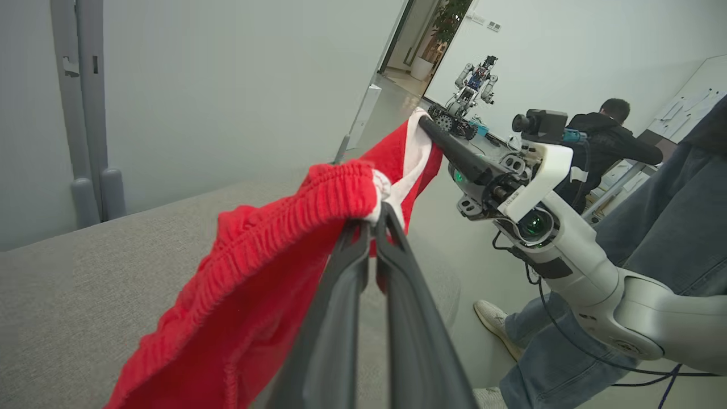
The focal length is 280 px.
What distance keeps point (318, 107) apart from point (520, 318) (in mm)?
1024

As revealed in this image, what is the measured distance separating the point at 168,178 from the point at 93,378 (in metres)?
0.608

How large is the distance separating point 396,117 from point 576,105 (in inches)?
74.00

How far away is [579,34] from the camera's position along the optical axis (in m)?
2.638

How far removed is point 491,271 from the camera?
136.2 cm

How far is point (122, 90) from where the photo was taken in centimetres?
52.9

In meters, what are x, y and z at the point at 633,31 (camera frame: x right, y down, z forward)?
(2.543, -1.550, 2.432)

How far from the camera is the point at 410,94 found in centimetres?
405.7

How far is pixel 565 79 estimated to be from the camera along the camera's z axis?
9.103ft

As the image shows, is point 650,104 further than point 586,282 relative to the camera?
Yes

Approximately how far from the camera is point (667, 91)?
2465mm

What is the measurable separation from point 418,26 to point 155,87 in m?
4.560

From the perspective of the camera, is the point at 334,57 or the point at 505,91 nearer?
the point at 334,57

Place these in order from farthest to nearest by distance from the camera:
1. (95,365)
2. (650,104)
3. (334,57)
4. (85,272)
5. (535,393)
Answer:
(650,104) → (334,57) → (535,393) → (85,272) → (95,365)

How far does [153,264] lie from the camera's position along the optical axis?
0.349m

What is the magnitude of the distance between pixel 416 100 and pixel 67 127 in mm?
3804

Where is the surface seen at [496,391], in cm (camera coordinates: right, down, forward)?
(35.5, 52.2, 71.4)

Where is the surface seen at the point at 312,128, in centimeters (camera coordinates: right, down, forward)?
(-20.5, -27.0, 110.7)

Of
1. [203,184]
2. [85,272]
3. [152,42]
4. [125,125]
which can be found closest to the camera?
[85,272]

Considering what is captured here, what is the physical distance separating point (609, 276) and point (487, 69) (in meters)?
3.234

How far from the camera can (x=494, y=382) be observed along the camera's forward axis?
2.721ft

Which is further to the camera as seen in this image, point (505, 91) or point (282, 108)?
point (505, 91)

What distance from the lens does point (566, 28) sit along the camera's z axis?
267.9 centimetres
